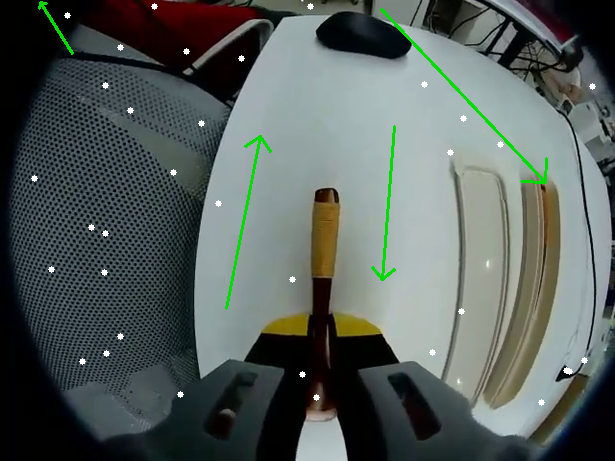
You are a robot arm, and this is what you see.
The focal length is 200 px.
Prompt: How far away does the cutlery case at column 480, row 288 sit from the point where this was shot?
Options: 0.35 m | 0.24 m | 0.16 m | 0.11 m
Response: 0.11 m

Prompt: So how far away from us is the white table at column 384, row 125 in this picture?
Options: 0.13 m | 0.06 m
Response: 0.13 m

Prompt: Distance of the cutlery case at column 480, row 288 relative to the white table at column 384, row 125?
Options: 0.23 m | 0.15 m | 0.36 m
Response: 0.15 m

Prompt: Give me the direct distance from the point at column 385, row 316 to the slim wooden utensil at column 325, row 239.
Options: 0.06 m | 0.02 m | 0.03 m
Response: 0.06 m

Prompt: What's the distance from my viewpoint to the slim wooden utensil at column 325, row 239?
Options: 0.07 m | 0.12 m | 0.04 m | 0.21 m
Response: 0.12 m

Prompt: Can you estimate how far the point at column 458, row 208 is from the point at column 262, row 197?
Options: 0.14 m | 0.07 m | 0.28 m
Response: 0.14 m

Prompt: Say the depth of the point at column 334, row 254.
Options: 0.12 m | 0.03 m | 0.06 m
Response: 0.12 m

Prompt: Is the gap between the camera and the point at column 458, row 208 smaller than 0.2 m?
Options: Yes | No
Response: Yes

